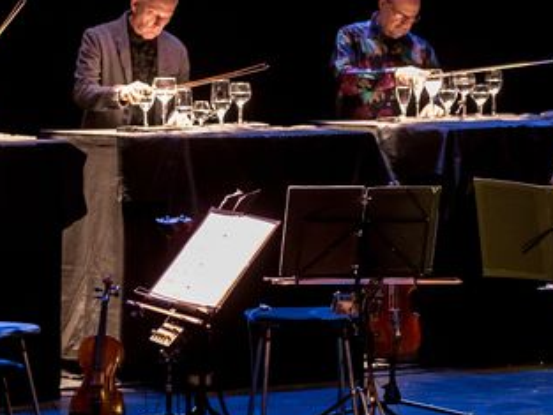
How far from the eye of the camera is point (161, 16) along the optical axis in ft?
48.1

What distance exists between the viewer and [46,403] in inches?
526

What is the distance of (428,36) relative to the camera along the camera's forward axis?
59.4 ft

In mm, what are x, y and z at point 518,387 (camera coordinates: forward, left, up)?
(14213, -972, -723)

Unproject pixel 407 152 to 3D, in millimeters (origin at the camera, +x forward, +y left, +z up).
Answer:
(14391, -532, 223)

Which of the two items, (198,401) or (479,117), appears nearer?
(198,401)

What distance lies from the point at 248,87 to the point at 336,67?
3.28 ft

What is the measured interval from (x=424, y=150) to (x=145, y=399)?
1724mm

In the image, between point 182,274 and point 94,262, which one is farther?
point 94,262

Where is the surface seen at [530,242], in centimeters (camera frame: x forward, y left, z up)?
(1159, -83, -12)

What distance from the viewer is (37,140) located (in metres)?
13.2

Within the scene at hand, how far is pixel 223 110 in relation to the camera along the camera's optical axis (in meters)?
14.3

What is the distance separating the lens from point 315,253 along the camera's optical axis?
11.9m

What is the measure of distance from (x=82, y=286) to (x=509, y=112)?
15.6ft

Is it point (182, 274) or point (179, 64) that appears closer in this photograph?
point (182, 274)

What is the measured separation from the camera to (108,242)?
44.8ft

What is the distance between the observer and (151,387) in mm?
13941

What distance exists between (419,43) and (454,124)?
100 cm

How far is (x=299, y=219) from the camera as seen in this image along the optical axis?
38.8ft

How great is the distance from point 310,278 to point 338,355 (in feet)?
5.43

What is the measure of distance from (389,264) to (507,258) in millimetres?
482
